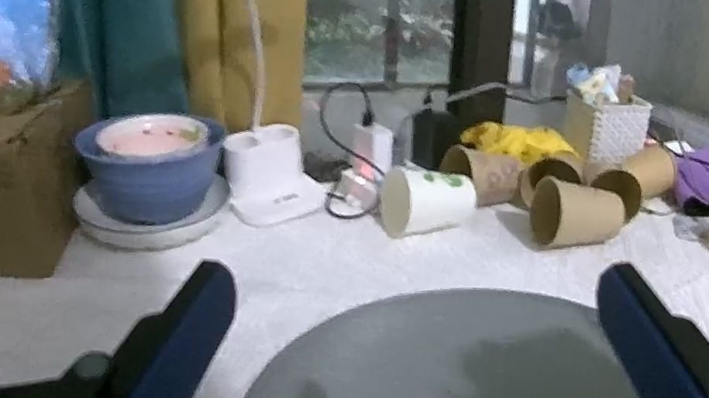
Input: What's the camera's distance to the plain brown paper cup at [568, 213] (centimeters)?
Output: 42.7 centimeters
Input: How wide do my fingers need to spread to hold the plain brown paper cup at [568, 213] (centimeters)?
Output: 5.9 centimeters
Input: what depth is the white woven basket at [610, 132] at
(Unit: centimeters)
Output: 58.8 centimeters
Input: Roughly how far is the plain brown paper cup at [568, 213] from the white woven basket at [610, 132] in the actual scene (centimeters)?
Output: 21.3 centimeters
